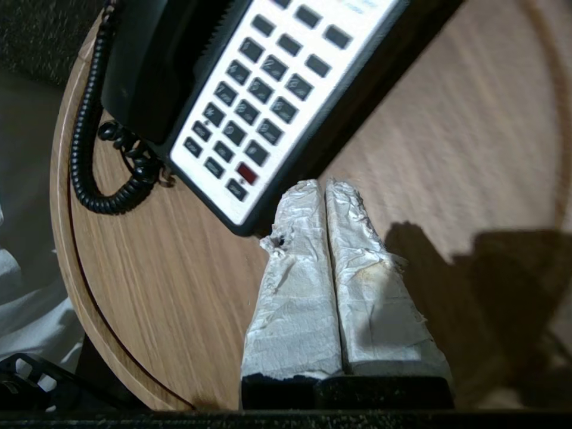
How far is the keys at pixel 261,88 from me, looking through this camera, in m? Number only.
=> 0.230
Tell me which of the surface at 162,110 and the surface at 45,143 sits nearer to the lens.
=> surface at 162,110
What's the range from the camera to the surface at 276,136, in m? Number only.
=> 0.227
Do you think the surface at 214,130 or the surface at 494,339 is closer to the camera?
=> surface at 494,339
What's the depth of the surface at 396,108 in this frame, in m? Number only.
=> 0.232
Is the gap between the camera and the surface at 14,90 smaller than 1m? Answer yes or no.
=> yes
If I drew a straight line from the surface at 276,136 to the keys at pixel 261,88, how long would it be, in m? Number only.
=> 0.031
